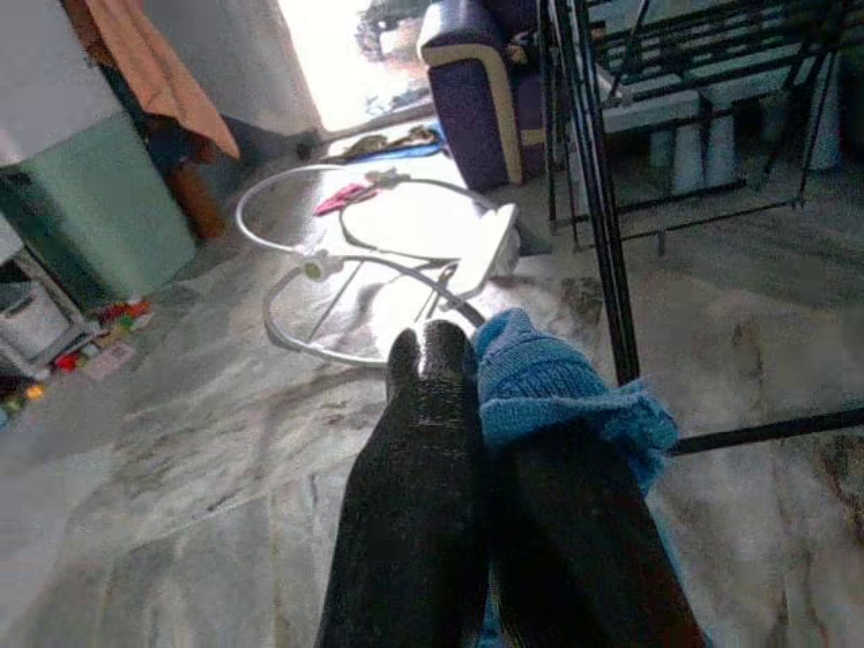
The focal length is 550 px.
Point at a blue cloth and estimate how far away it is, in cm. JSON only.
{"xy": [537, 384], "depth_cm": 6.6}
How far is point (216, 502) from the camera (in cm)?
98.8
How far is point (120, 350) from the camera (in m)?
1.49
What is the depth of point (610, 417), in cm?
6.2
